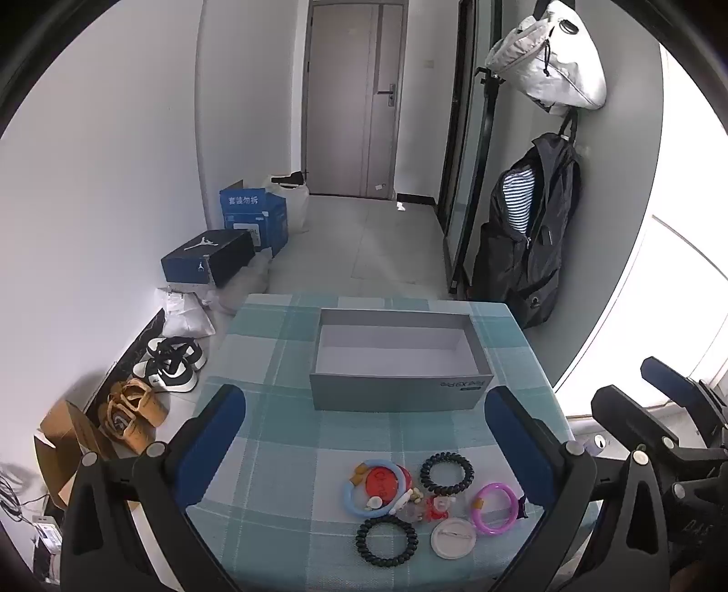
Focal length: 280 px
So how far is point (x=291, y=178) from point (x=396, y=76)? In inches, please.
=> 55.0
How much farther off is point (x=181, y=219) than point (x=503, y=525)? In inches, please.
=> 31.0
What's the z-distance of point (x=310, y=303) from the camera? In inches, please.
=> 16.6
how far away is point (x=238, y=262) from point (x=503, y=525)
In inches, please.
=> 45.3
Can you tell if point (x=371, y=194) is more than 200 inches away from the camera? Answer yes or no.
=> No
distance from camera to point (x=291, y=178)? In inches, please.
=> 57.1
